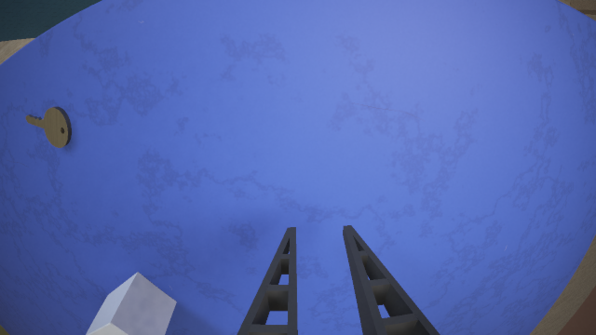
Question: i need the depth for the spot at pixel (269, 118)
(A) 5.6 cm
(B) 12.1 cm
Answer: B

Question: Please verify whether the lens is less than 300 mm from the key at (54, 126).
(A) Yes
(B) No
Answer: A

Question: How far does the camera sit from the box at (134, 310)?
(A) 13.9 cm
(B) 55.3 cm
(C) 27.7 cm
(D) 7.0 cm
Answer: A

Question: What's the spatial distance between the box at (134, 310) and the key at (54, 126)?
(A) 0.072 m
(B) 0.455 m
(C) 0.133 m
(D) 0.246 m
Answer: C

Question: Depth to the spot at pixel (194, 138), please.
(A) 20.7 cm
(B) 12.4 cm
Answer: B

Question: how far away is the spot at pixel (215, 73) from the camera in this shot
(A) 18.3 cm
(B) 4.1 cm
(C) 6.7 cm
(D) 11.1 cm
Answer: D

